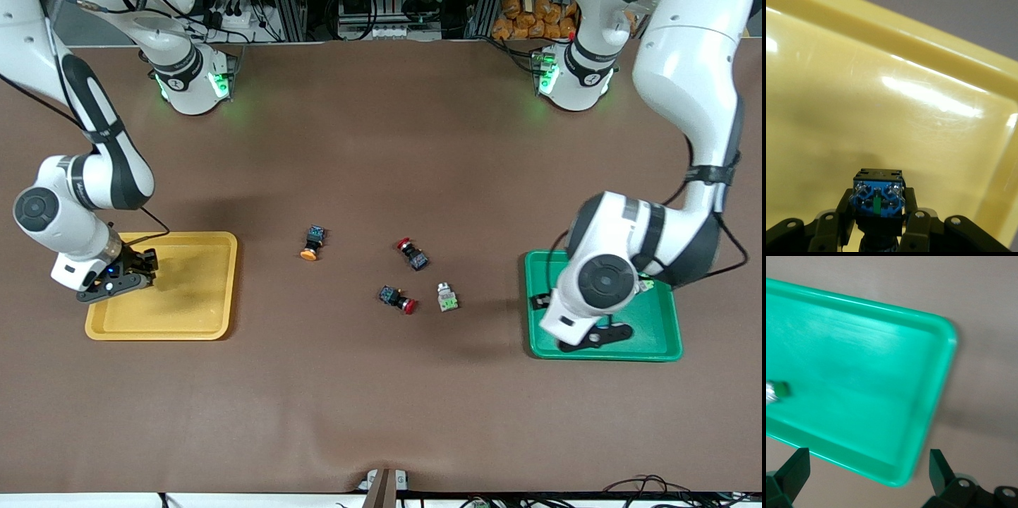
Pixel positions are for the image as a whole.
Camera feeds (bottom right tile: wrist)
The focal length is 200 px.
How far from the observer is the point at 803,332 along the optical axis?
296 millimetres

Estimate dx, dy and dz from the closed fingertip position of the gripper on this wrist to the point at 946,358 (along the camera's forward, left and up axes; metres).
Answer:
(0.072, -0.080, 0.091)

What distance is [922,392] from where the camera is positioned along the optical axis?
0.271m

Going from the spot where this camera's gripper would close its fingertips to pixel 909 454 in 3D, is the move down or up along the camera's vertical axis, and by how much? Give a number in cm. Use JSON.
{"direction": "down", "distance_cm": 3.7}

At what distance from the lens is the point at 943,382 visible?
27.0 cm

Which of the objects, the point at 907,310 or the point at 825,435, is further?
the point at 825,435

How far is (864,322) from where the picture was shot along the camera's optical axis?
0.886 ft

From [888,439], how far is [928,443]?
6.2cm

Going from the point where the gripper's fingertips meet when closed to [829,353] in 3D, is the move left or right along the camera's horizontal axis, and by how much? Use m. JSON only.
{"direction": "left", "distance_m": 0.074}

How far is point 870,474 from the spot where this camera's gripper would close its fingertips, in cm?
17.0

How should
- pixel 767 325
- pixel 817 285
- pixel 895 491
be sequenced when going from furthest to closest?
1. pixel 895 491
2. pixel 767 325
3. pixel 817 285

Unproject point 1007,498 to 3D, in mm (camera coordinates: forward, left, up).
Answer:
(94, -53, -53)

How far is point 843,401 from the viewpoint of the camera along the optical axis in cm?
31.3

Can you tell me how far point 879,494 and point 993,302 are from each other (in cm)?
33.7

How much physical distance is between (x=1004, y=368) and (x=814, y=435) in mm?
306

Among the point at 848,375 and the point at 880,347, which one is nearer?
the point at 880,347

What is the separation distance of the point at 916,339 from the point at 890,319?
42 millimetres

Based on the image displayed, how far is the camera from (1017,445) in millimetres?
271

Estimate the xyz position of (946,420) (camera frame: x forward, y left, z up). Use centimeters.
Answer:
(28.4, -7.5, -5.3)

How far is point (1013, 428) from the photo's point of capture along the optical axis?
266 millimetres

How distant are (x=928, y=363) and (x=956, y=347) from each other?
40mm

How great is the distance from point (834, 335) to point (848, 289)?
6.3 cm

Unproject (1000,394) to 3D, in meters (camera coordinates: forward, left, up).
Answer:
(0.258, -0.135, -0.015)

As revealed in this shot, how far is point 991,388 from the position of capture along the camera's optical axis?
0.848ft

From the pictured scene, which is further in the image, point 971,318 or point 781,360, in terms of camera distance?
point 781,360

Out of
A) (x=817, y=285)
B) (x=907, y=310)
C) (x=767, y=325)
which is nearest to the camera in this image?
(x=907, y=310)

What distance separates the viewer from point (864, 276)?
25.5 cm
